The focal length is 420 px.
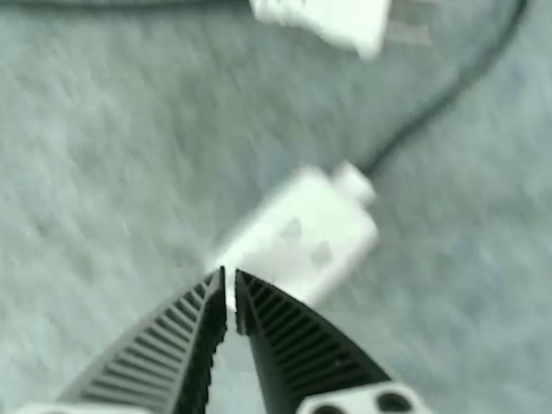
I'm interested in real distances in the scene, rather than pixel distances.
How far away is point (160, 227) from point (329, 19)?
0.085 m

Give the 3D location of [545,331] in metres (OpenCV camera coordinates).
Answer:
(0.091, 0.042, 0.143)

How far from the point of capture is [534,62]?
0.420 ft

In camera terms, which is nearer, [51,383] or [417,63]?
[417,63]

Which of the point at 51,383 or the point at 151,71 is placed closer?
the point at 151,71

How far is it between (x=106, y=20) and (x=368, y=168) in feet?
0.315

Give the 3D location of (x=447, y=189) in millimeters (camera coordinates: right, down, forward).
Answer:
(55, -6, 136)

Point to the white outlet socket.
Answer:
(301, 239)

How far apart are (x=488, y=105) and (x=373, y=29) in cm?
4.5

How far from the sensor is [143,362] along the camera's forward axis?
0.086 m

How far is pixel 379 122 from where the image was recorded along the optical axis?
13.4 cm

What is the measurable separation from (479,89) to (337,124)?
4.4cm

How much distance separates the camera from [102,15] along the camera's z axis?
132 mm

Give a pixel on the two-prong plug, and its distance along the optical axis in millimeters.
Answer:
(332, 11), 117 millimeters

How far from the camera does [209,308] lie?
0.105 metres

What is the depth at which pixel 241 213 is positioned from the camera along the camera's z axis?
0.461ft

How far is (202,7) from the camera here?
131mm

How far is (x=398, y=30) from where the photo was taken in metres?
0.129
